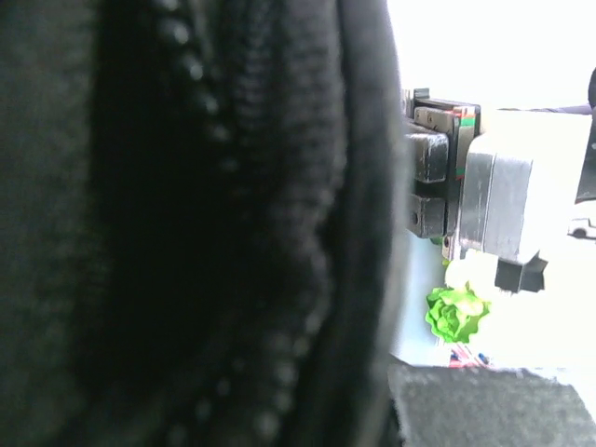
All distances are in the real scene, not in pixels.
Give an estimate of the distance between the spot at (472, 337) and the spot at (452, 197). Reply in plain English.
Straight-line distance, the spot at (472, 337) to the spot at (452, 197): 71.3 centimetres.
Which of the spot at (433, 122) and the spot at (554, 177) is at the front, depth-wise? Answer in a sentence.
In the comparison between the spot at (433, 122) and the spot at (554, 177), the closer to the camera is the spot at (554, 177).
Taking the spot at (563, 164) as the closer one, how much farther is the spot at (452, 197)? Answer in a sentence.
Along the optical axis, the spot at (452, 197) is offset behind the spot at (563, 164) by 6.1 centimetres.
